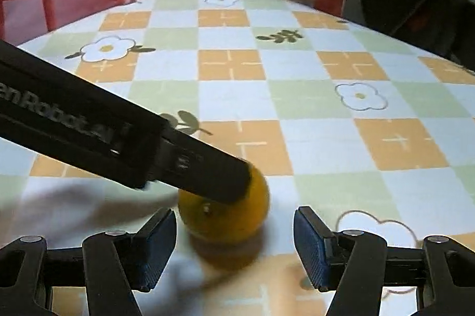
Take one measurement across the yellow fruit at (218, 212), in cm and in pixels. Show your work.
Physical size ≈ 4.0 cm
Opposite edges: (185, 226), (268, 192)
Size in pixels = √((268 − 185)² + (226 − 192)²) = 90 px
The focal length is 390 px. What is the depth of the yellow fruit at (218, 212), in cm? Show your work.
Depth = focal length × physical size / size in pixels = 390 × 4.0 / 90 = 17.3 cm
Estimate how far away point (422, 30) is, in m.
1.074
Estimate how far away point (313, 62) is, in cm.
34.0
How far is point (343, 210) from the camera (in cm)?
20.4
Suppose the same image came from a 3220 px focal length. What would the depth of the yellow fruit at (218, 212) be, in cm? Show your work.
Depth = focal length × physical size / size in pixels = 3220 × 4.0 / 90 = 143.1 cm
